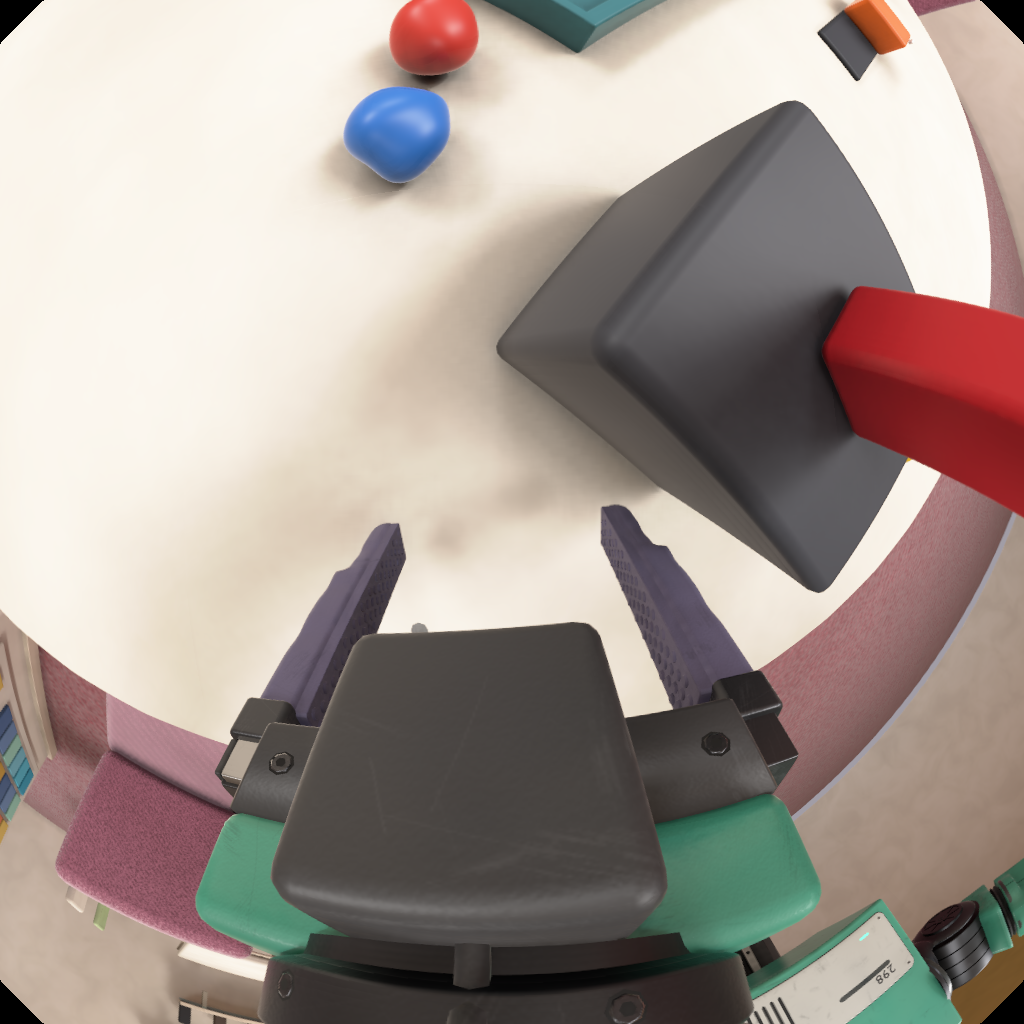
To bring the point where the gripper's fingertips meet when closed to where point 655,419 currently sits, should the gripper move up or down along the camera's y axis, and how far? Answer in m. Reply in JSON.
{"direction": "up", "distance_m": 0.028}

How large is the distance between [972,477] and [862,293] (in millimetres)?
51

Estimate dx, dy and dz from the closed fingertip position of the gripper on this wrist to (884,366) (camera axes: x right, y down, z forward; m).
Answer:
(0.082, -0.039, -0.109)

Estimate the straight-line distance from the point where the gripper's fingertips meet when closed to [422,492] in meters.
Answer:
0.049

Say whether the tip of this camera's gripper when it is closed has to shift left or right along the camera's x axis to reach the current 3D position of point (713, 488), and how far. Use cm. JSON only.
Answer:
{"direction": "right", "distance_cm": 5.8}

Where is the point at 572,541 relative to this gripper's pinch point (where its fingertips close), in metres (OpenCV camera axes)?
(0.037, 0.007, 0.052)

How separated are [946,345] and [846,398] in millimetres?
34

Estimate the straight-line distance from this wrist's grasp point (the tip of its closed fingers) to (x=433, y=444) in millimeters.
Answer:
54

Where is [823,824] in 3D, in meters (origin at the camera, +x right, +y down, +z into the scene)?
(3.663, 3.675, 2.944)

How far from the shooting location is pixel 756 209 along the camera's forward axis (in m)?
0.063

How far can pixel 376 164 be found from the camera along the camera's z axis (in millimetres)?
115

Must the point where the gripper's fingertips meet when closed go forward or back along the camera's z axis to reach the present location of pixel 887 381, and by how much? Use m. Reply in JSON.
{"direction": "back", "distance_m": 0.108}

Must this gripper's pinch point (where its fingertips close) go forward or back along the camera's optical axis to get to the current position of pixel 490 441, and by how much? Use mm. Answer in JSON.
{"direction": "forward", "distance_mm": 24}

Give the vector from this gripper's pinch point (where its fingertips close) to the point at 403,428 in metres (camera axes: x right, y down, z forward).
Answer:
(-0.045, -0.046, 0.014)

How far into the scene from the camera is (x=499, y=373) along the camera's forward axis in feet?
0.595

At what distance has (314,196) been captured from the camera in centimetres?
13.3

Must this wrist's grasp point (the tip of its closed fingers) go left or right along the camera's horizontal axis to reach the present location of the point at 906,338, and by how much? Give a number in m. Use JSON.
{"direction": "right", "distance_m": 0.087}

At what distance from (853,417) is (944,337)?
0.038 meters

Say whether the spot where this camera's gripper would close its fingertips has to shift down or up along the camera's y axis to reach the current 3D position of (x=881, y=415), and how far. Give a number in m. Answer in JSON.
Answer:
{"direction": "up", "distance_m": 0.032}

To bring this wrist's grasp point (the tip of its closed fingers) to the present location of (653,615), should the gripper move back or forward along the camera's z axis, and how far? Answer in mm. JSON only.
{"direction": "back", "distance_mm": 66}
